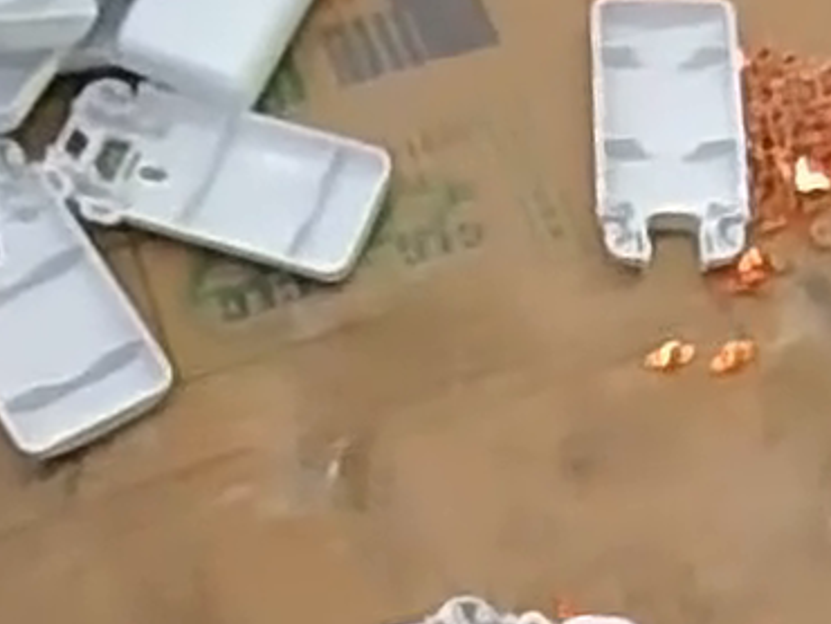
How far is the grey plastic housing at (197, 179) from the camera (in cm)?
53.3
